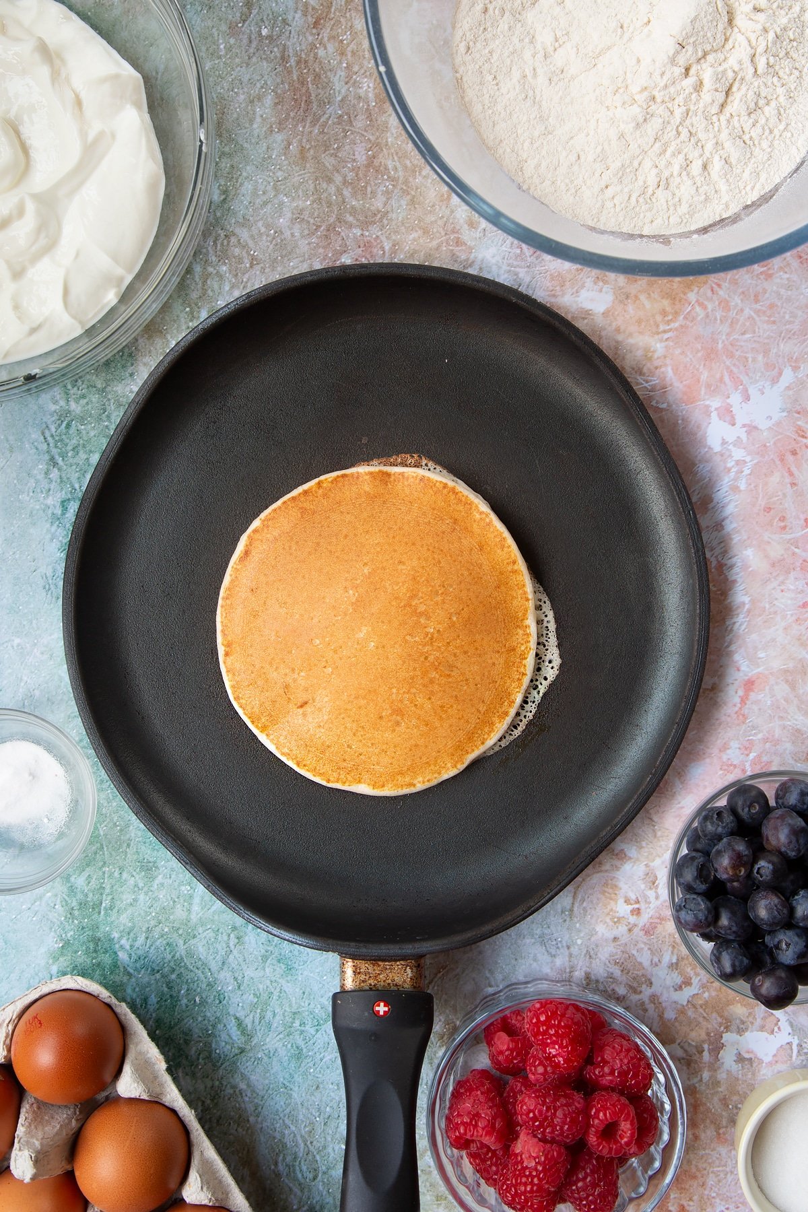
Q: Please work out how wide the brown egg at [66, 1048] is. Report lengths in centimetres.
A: around 4 cm
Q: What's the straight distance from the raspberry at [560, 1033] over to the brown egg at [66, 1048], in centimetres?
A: around 18 cm
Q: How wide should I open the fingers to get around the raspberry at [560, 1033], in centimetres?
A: around 2 cm
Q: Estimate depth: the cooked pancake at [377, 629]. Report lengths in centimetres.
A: around 45 cm
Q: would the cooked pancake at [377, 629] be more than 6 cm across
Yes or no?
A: yes
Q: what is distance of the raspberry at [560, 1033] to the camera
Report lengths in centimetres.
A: around 42 cm
